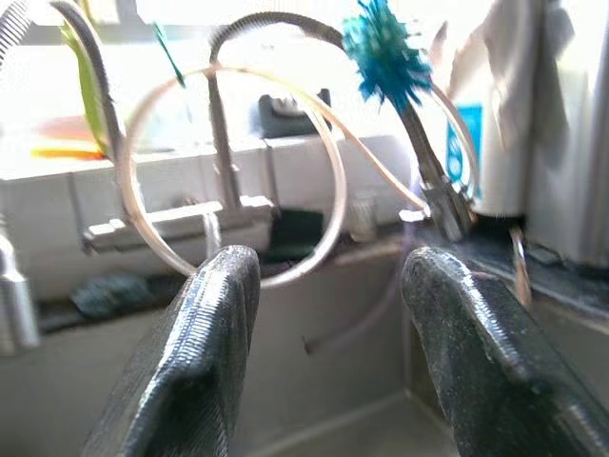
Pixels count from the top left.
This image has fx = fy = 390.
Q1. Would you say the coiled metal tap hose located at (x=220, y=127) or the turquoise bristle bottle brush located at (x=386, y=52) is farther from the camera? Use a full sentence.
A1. Measured from the camera, the farther of the coiled metal tap hose located at (x=220, y=127) and the turquoise bristle bottle brush located at (x=386, y=52) is the coiled metal tap hose.

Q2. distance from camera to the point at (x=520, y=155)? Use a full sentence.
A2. The distance between the lens and the point at (x=520, y=155) is 390 millimeters.

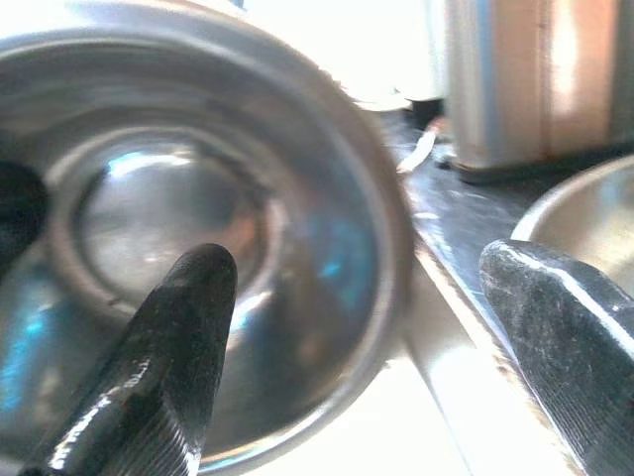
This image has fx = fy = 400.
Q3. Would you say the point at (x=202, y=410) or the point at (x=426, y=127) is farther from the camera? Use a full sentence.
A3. Measured from the camera, the farther of the point at (x=202, y=410) and the point at (x=426, y=127) is the point at (x=426, y=127).

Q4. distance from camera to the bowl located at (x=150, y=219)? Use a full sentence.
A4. The distance between the lens and the bowl located at (x=150, y=219) is 122 millimeters.

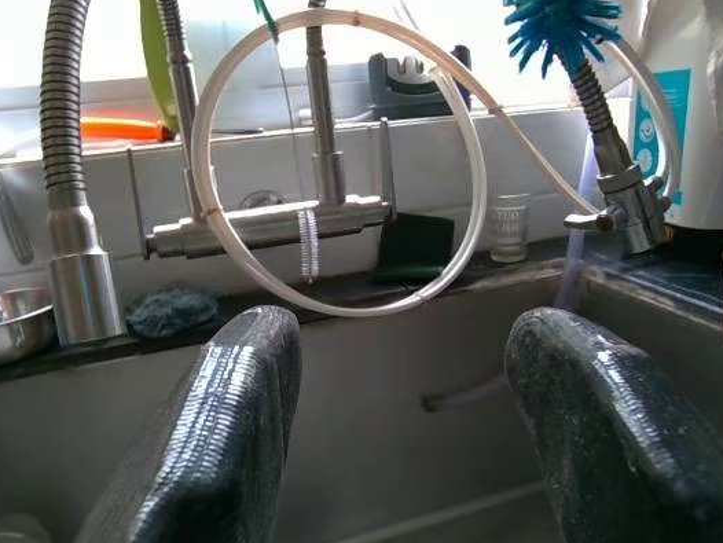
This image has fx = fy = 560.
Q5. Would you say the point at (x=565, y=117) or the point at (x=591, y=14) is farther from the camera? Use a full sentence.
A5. Measured from the camera, the farther of the point at (x=565, y=117) and the point at (x=591, y=14) is the point at (x=565, y=117).

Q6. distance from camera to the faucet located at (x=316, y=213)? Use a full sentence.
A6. The distance between the lens and the faucet located at (x=316, y=213) is 419 millimeters.

